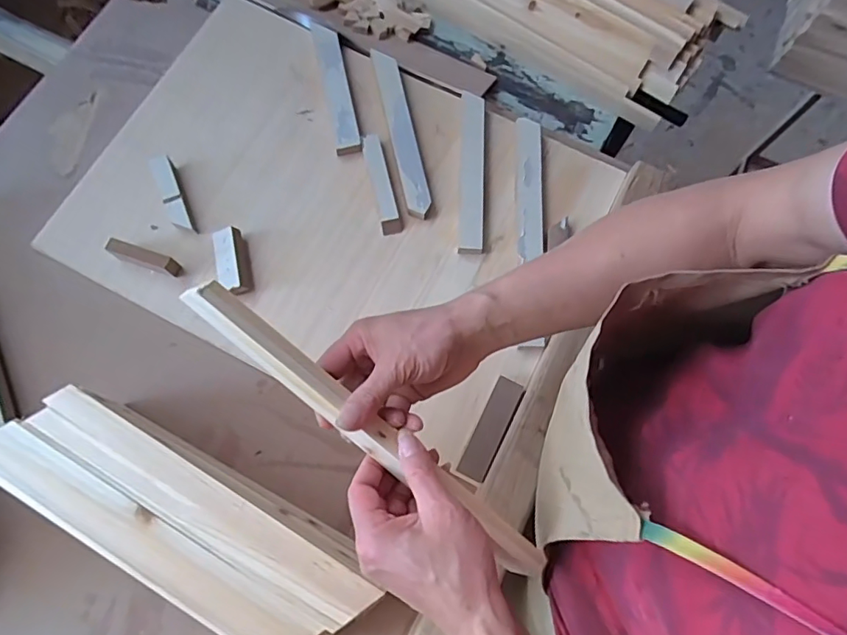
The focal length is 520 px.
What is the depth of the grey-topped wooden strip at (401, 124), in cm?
65.7
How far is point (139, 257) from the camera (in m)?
0.587
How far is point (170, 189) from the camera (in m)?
0.618
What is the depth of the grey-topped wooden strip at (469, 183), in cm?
64.0
